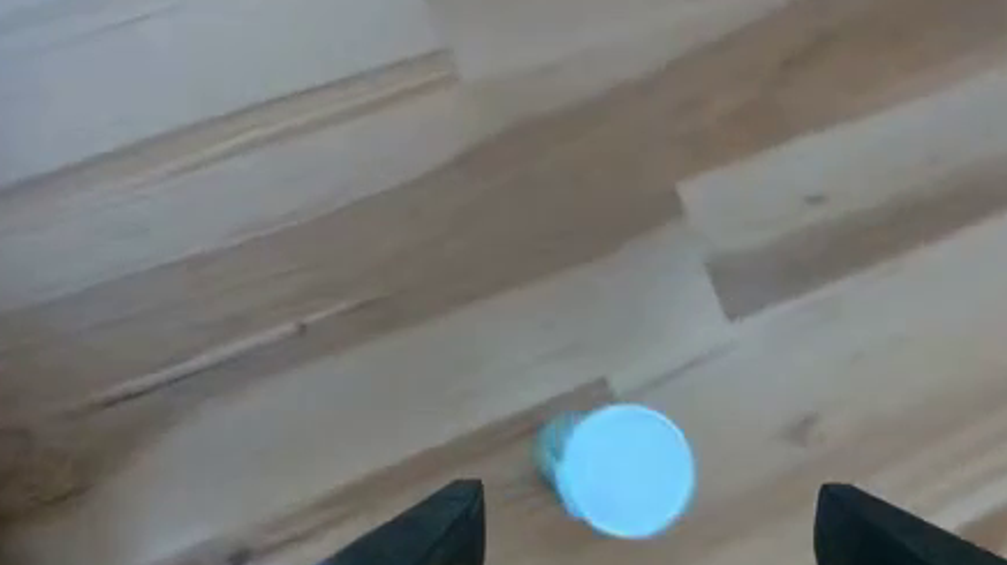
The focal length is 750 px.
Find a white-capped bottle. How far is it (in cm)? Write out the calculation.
Position in the image: (616, 469)
Endpoints: (615, 404), (615, 536)
Apparent size = 536 - 404 = 132 px
Physical size ≈ 2.6 cm
Distance = focal length · physical size / apparent size = 750 · 2.6 / 132 = 14.8 cm
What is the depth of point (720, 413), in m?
0.219
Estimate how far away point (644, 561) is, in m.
0.214
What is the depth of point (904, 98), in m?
0.232
